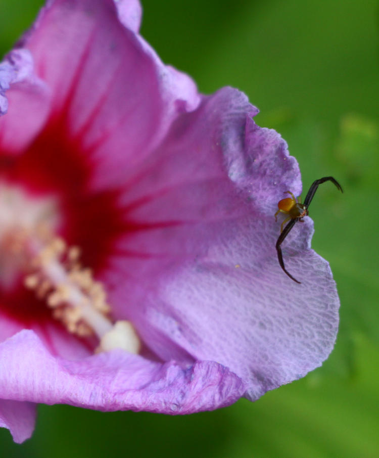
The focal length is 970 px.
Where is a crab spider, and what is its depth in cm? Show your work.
Pixel: (297, 214)
Endpoints: (279, 263), (324, 176)
Size in pixels = √((324 − 279)² + (263 − 176)²) = 98 px
Actual size ≈ 1.3 cm
Distance = focal length × actual size ÷ size in pixels = 970 × 1.3 ÷ 98 = 12.9 cm
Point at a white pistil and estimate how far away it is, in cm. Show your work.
Pixel: (78, 298)
Endpoints: (30, 244), (131, 352)
Size in pixels = √((131 − 30)² + (352 − 244)²) = 148 px
Actual size ≈ 2.6 cm
Distance = focal length × actual size ÷ size in pixels = 970 × 2.6 ÷ 148 = 17.0 cm
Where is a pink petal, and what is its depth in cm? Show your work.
Pixel: (225, 253)
Endpoints: (187, 116), (263, 392)
Size in pixels = √((263 − 187)² + (392 − 116)²) = 286 px
Actual size ≈ 4.3 cm
Distance = focal length × actual size ÷ size in pixels = 970 × 4.3 ÷ 286 = 14.6 cm
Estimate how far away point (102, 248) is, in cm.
17.6
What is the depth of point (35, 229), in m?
0.185
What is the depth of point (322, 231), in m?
0.178
